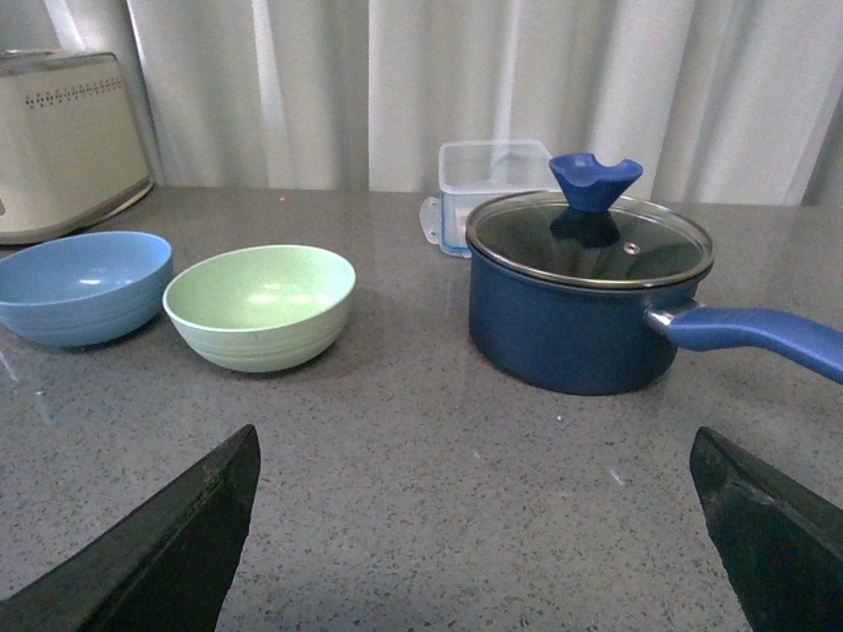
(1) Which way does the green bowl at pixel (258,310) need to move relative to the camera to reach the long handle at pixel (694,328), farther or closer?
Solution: closer
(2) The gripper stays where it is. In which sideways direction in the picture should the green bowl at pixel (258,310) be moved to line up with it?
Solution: right
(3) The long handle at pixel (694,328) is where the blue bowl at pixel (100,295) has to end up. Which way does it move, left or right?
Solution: right
